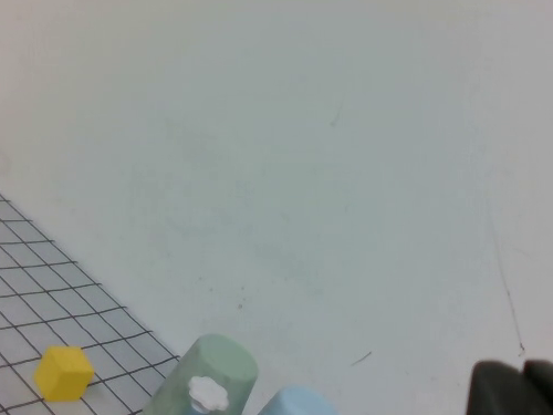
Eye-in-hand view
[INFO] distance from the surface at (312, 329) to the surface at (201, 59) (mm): 293
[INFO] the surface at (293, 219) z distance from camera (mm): 640
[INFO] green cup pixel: (220, 360)
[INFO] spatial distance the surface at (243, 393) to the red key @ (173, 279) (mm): red key not visible
